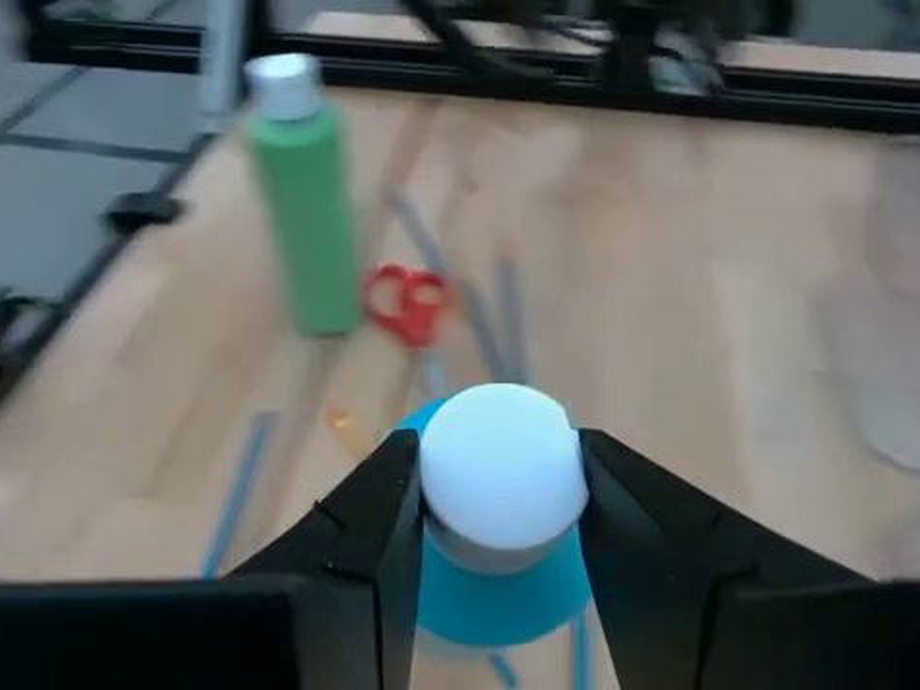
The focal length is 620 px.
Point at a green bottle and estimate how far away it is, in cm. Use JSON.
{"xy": [294, 127], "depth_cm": 30.0}
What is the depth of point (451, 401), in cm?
10.0
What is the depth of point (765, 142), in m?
0.551
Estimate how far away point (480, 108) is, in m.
0.597
